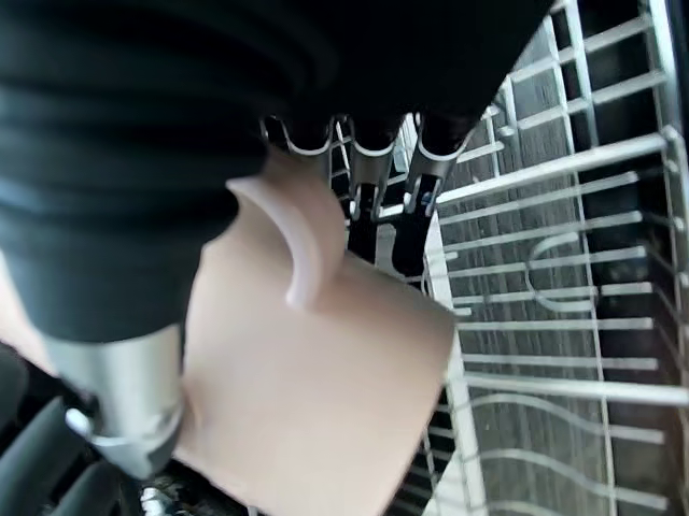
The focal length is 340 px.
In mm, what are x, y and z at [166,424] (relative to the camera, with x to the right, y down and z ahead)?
(-40, 37, 84)

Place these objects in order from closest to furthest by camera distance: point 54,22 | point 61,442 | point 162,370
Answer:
point 54,22 → point 162,370 → point 61,442

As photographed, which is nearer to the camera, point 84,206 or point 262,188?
point 84,206

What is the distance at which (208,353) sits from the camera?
3.93 inches

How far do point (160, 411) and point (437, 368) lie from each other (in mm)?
77

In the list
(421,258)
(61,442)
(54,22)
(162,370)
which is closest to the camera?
(54,22)

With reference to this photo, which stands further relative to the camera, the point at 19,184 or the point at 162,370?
the point at 162,370

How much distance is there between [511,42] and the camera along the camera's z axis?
0.210ft

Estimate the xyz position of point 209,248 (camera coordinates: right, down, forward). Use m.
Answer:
(-0.035, -0.007, 0.099)

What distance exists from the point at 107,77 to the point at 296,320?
0.240 feet

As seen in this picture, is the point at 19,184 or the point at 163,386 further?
the point at 163,386

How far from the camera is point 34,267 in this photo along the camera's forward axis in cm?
5.4

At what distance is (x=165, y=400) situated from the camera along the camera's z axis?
3.17 inches

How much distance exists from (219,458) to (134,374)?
47 mm

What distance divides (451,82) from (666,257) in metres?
0.199

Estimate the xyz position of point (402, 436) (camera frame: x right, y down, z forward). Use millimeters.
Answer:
(21, 47, 98)

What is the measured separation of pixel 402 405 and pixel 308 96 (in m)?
0.084

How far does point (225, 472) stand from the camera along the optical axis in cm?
10.2

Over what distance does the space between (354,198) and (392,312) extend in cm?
6.6

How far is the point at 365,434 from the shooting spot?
9.8cm

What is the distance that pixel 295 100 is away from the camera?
62 mm

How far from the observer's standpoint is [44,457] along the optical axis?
103 millimetres

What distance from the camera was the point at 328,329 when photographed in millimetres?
101
